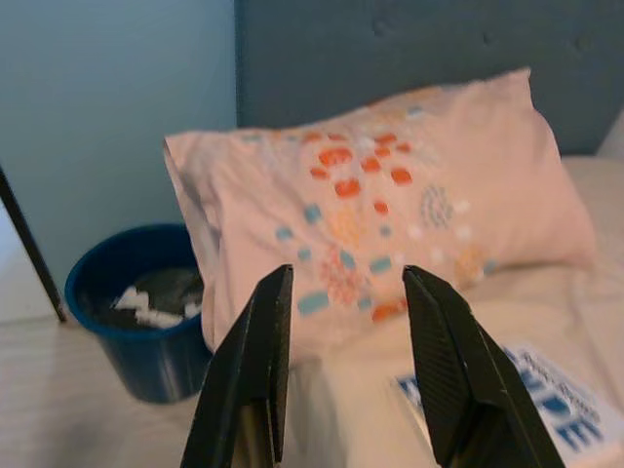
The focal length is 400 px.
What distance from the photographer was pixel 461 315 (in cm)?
8.6

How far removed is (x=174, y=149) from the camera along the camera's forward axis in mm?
574

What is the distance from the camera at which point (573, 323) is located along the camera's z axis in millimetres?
524

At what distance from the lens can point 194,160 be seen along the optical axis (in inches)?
21.54

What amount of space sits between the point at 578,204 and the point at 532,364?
285 mm

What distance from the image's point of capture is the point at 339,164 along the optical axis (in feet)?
1.73

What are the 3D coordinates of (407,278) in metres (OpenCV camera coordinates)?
(0.026, 0.014, 0.113)

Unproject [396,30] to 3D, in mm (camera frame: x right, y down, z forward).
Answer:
(133, -324, 639)

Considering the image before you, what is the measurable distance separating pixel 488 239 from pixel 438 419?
48.8 centimetres

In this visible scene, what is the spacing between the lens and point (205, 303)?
0.49m

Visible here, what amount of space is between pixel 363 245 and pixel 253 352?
403 mm

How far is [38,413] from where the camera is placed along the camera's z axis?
0.81m

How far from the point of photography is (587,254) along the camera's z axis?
0.61m

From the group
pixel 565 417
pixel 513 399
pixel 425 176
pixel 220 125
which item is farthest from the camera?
pixel 220 125

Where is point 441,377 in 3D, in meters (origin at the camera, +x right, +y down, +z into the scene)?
(0.027, 0.031, 0.083)

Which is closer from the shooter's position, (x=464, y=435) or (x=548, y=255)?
(x=464, y=435)

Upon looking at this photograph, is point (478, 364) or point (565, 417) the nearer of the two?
point (478, 364)

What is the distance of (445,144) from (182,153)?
37.7 cm

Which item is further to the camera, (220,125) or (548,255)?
(220,125)

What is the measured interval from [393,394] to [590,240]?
420 millimetres

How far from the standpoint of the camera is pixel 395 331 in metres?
0.48

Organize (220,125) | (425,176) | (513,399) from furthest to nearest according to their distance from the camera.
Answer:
(220,125) → (425,176) → (513,399)

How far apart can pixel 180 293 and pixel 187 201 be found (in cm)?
33.4
